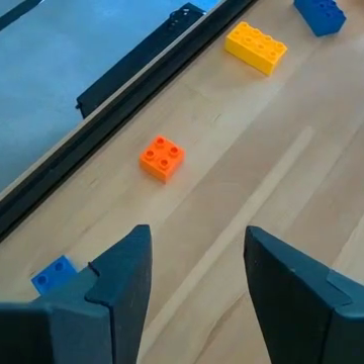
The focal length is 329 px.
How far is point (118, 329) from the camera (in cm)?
6.4
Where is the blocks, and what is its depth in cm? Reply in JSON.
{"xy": [161, 158], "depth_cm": 31.2}
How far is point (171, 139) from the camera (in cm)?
34.3
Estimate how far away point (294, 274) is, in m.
0.071
